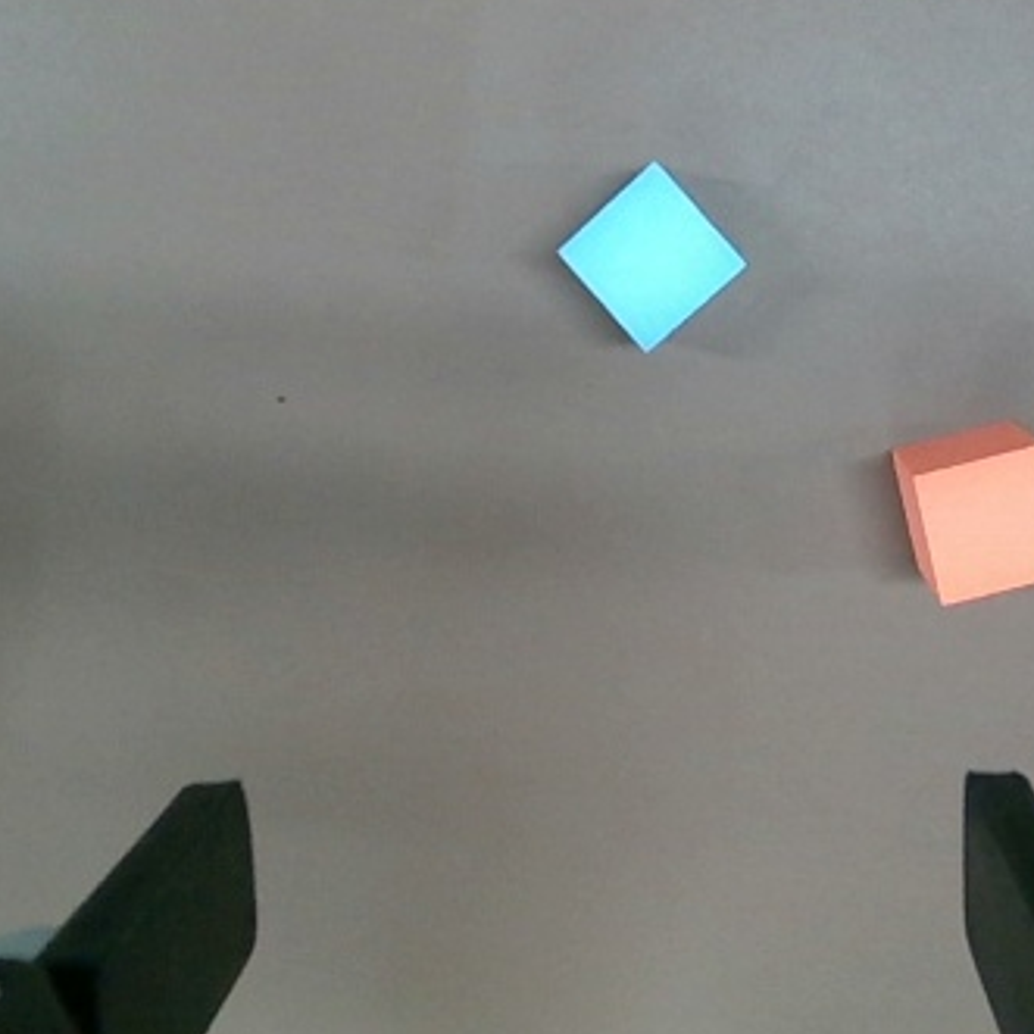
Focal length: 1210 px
Sliding the blue cube near (651, 257) over to the neighbour cube near (982, 510) would move it in the image in this vertical direction: down.
For horizontal centring in the image, the neighbour cube near (982, 510) has to move to the left.
In the image, the blue cube near (651, 257) is, relative to the neighbour cube near (982, 510), on the left.
